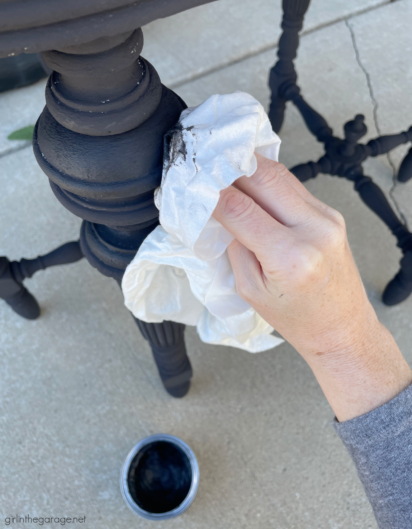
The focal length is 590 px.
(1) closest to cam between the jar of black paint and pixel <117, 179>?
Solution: pixel <117, 179>
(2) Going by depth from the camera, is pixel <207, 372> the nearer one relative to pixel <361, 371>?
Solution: No.
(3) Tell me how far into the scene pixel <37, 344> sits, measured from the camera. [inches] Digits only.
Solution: 24.2
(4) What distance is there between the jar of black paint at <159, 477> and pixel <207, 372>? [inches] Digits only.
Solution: 4.9
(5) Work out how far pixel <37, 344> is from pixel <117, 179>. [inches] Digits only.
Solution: 12.6
